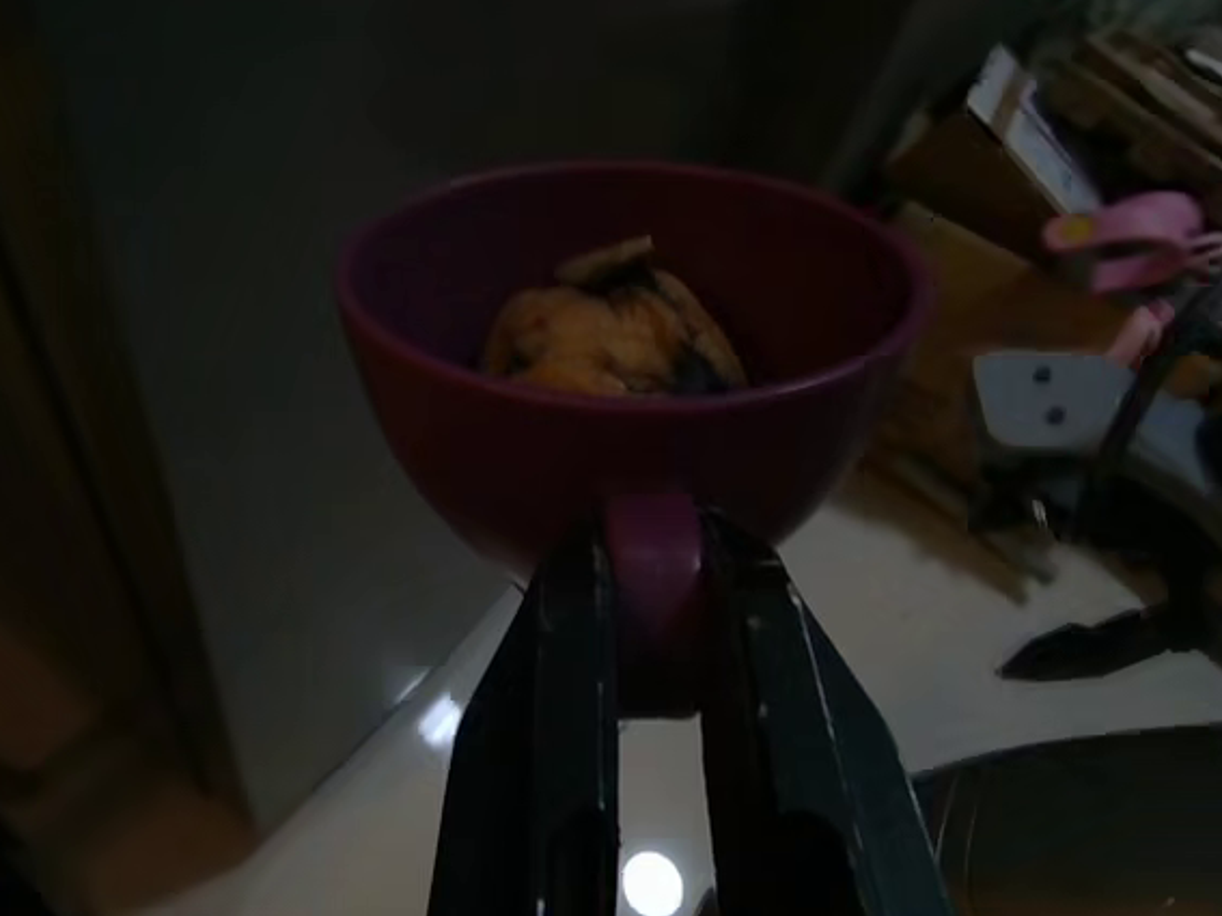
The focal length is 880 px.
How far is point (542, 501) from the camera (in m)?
0.114
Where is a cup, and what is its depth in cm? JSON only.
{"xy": [630, 350], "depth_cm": 13.5}
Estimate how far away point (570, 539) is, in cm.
9.8
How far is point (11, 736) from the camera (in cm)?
81.0
